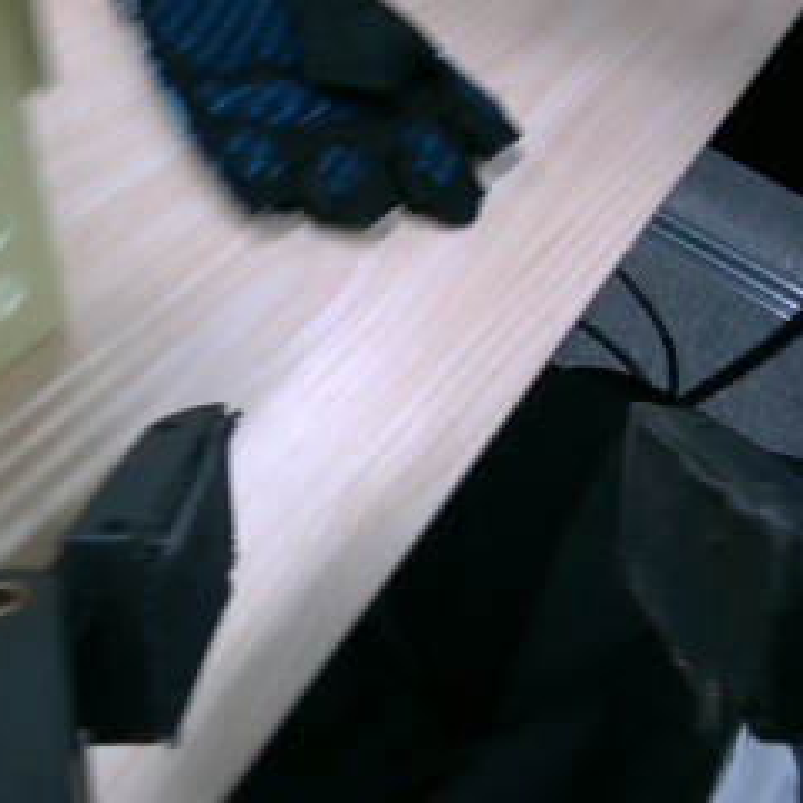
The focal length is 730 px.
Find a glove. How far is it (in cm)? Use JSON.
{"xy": [342, 125], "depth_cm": 19.8}
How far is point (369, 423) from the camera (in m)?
0.154
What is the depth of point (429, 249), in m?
0.188
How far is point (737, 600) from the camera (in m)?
0.072
